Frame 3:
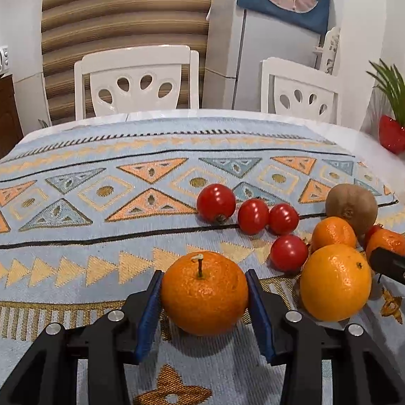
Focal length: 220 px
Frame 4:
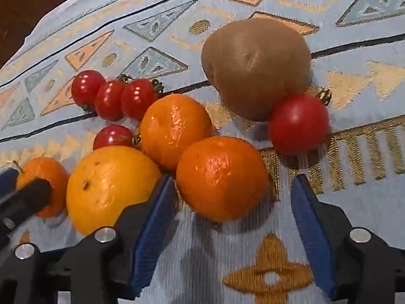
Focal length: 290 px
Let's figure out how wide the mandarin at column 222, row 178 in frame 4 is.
4.0 cm
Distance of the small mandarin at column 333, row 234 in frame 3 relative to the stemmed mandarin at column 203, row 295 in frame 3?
12.5 cm
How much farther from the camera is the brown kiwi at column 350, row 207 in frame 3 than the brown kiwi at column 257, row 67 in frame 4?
4.3 cm
